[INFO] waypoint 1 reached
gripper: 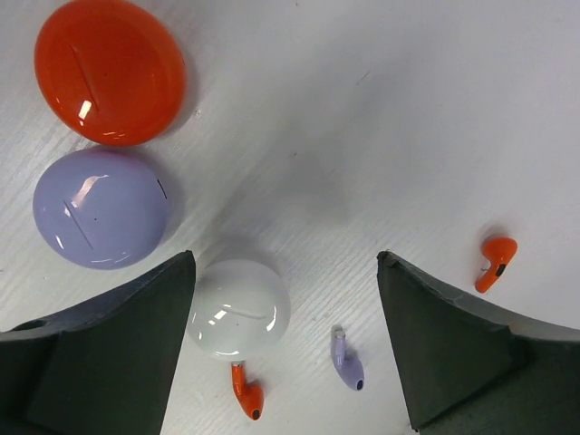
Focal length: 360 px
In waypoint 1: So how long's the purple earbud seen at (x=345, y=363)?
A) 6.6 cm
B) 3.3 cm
B)

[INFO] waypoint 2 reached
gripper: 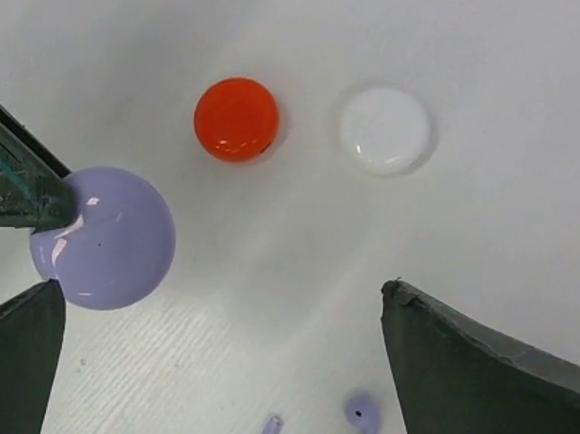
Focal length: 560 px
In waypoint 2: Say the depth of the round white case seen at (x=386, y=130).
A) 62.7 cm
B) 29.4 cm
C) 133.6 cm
B)

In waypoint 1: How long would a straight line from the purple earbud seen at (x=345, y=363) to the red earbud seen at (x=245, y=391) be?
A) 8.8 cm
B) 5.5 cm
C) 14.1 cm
B)

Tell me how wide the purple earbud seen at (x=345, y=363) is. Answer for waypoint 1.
1.5 cm.

